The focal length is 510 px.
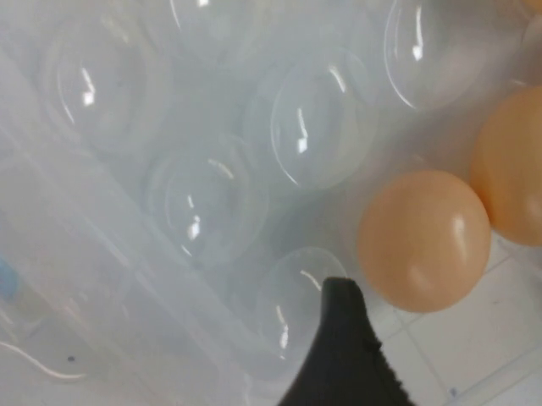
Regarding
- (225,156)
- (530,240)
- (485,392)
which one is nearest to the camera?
(530,240)

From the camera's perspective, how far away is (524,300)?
8.73 inches

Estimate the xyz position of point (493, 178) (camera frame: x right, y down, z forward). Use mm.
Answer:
(72, -10, 170)

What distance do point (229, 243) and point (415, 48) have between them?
10.3 centimetres

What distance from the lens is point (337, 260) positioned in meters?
0.21

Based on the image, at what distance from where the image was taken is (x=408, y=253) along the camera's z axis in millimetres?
161

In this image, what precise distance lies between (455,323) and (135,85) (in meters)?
0.17

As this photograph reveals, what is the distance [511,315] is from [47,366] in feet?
0.67

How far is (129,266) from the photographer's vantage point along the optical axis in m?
0.21

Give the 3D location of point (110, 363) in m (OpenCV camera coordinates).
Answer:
(-0.071, 0.068, 0.227)

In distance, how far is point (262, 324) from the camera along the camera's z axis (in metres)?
0.22

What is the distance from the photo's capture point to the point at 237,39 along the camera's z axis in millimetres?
189

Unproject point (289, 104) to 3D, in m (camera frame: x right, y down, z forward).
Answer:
(0.006, -0.039, 0.195)

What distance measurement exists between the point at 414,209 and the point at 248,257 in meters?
0.08

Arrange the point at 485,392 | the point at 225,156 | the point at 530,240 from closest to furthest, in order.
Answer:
the point at 530,240, the point at 225,156, the point at 485,392

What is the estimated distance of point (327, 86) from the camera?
0.635 feet

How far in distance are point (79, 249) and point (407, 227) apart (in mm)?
132

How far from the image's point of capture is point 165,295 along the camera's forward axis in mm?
219

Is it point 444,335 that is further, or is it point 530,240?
point 444,335

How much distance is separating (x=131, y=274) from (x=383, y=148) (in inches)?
4.53

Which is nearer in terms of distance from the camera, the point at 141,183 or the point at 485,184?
the point at 485,184

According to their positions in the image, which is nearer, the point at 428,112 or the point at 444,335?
the point at 428,112

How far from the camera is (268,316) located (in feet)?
0.73
